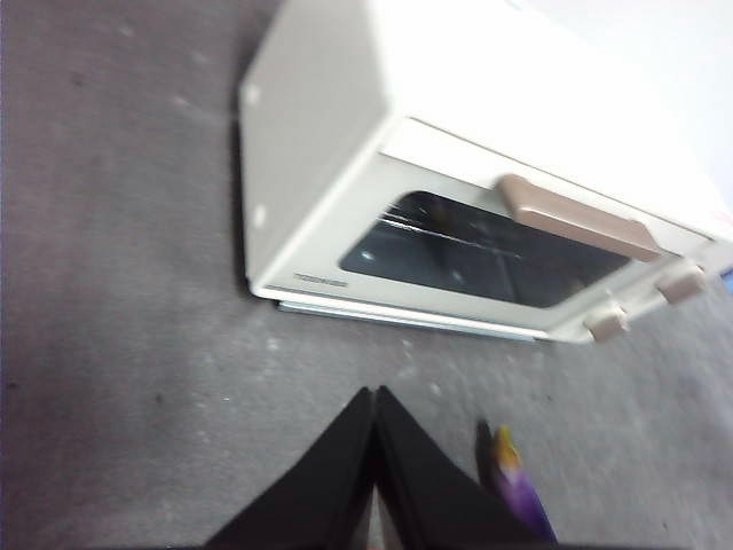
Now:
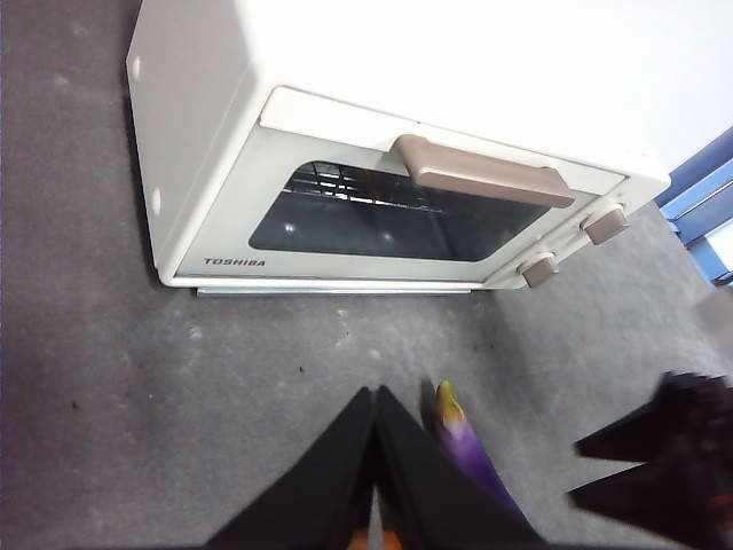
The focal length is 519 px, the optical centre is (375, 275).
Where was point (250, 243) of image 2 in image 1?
[337, 264]
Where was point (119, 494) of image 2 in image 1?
[192, 489]
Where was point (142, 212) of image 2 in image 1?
[238, 227]
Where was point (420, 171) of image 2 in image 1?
[520, 208]
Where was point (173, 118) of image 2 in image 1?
[285, 142]
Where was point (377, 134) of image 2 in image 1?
[481, 171]
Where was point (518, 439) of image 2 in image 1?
[571, 496]
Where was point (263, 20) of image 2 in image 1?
[395, 59]
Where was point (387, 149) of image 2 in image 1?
[490, 186]
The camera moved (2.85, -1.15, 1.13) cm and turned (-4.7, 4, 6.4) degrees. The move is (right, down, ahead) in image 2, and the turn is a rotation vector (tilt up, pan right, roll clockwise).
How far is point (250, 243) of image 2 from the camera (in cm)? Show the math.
Same point in image 1: (337, 264)
Lens distortion: small
Corrected for the turn = (337, 264) rotated by (4.7, -4, -6.4) degrees = (297, 227)
Disparity in x = 297 − 250 = 47 px
Pixels from centre = 297 − 375 = -78 px
Depth = (focal length × move right − pixels from centre × move ahead) / disparity = (519 × 2.85 − (-78) × 1.13) / 47 = (1479.15 − (-88.14)) / 47 = 1567.29 / 47 = 33.3 cm
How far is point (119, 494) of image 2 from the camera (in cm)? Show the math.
Same point in image 1: (192, 489)
Lens distortion: small
Corrected for the turn = (192, 489) rotated by (4.7, -4, -6.4) degrees = (180, 466)
Disparity in x = 180 − 119 = 61 px
Pixels from centre = 180 − 375 = -195 px
Depth = (focal length × move right − pixels from centre × move ahead) / disparity = (519 × 2.85 − (-195) × 1.13) / 61 = (1479.15 − (-220.35)) / 61 = 1699.5 / 61 = 27.9 cm
